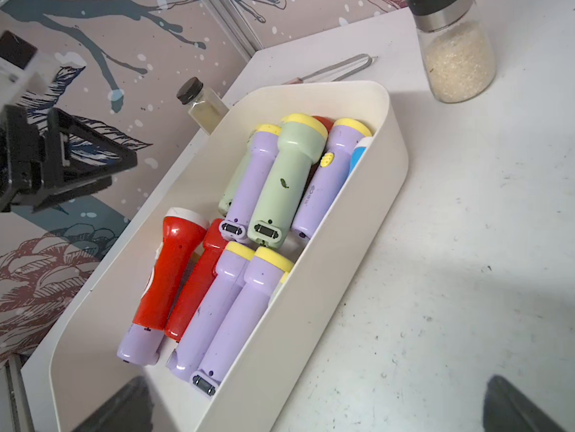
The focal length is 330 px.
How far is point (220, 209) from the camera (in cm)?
40.7
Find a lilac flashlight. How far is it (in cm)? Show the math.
Position in the image: (348, 131)
Endpoints: (295, 231), (357, 120)
Size in pixels = sqrt((357 - 295)^2 + (231 - 120)^2) = 127 px
Actual size: about 11.8 cm
Distance = focal length * actual size / size in pixels = 330 * 11.8 / 127 = 30.7 cm
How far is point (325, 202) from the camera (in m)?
0.297
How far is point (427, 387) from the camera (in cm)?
21.4
